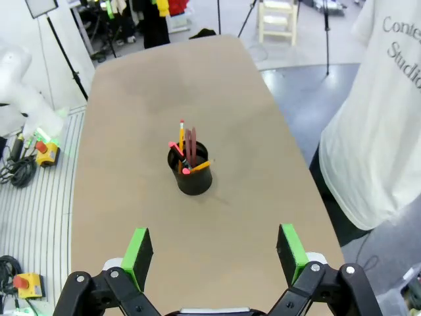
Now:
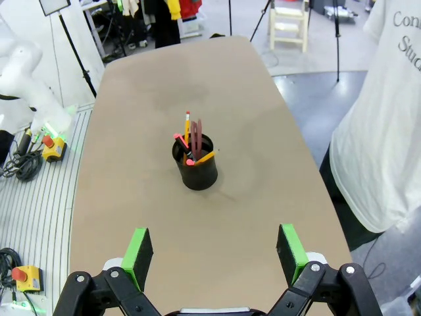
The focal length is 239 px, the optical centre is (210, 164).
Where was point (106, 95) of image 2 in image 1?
[98, 99]
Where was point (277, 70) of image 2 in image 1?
[266, 64]
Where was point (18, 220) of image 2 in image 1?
[16, 227]
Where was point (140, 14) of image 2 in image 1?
[128, 11]
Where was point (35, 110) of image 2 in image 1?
[27, 115]
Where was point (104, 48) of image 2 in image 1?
[93, 45]
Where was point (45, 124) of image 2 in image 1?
[37, 129]
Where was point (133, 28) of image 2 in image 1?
[120, 24]
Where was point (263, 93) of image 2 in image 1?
[254, 94]
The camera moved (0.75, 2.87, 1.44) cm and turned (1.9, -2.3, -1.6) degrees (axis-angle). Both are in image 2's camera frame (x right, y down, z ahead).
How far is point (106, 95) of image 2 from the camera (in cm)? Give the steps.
Same point in image 1: (98, 99)
Lens distortion: too large to triangulate
Depth ~ 76.5 cm
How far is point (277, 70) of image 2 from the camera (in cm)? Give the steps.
Same point in image 1: (266, 64)
Lens distortion: too large to triangulate
Depth ~ 228.7 cm
